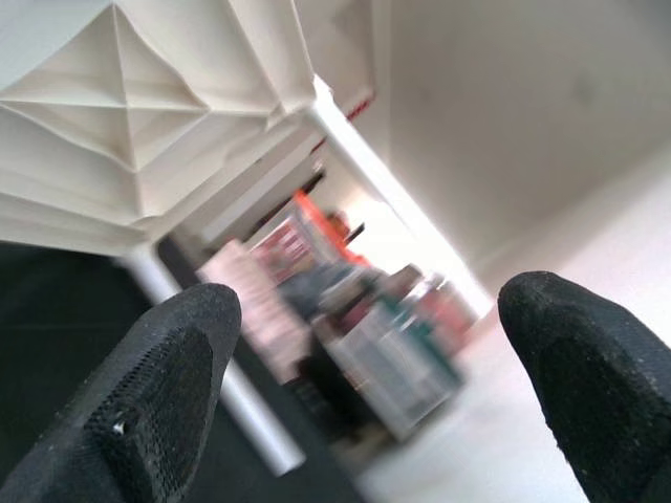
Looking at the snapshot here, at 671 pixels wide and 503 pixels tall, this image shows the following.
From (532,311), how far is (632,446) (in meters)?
0.028

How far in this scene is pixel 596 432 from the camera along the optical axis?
0.067m

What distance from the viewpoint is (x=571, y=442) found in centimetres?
7.3

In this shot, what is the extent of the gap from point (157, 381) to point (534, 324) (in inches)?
2.66

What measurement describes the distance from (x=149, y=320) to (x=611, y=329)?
3.04 inches

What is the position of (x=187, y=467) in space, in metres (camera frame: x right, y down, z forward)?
(-0.025, 0.037, 0.072)

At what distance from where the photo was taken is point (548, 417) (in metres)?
0.080

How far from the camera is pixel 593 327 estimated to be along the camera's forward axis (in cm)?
6.8

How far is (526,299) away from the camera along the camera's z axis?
8.7 centimetres

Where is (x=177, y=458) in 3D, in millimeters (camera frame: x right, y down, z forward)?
(-25, 34, 68)

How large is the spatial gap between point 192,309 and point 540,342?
0.215 ft

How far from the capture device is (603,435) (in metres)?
0.066

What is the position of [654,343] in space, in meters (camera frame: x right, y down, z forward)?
(0.048, 0.014, 0.064)

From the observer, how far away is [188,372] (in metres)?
0.071

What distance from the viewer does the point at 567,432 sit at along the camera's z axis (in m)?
0.074

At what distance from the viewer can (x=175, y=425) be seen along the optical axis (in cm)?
6.7

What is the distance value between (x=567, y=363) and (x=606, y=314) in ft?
0.034
